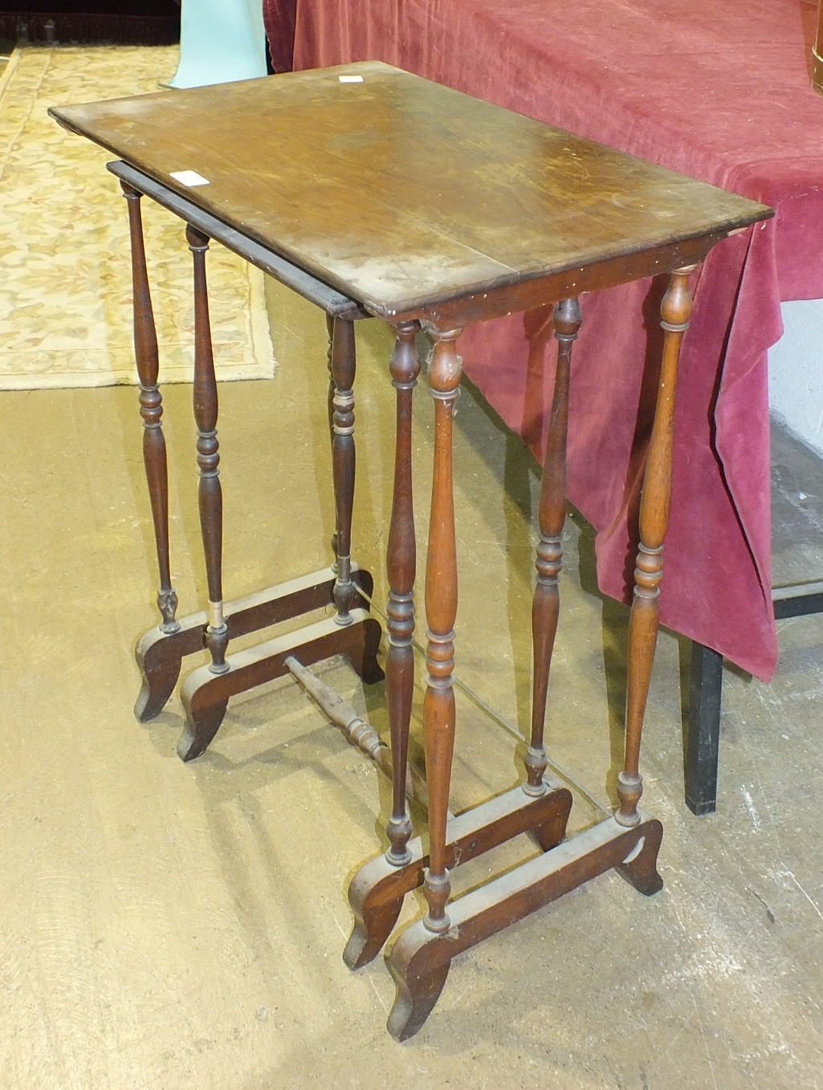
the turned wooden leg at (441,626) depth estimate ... 145.8 cm
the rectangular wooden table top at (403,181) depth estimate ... 151.5 cm
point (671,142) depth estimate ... 167.1 cm
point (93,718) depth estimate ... 200.0 cm
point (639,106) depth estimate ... 173.5 cm
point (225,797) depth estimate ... 189.2 cm
